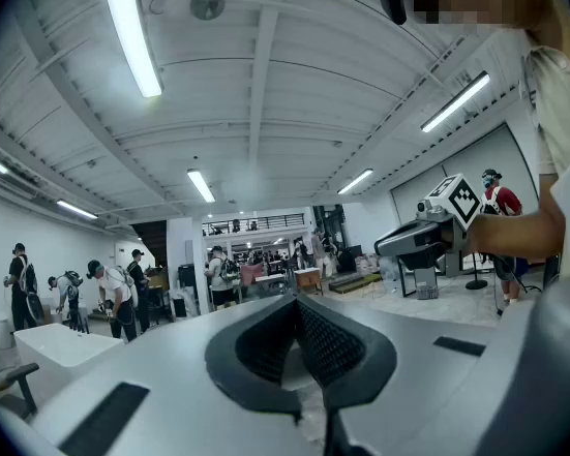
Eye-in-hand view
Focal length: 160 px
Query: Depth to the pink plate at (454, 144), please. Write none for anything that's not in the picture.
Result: none
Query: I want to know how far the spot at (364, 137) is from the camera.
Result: 7.0 ft
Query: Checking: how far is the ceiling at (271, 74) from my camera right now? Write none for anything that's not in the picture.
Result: 3.6 ft
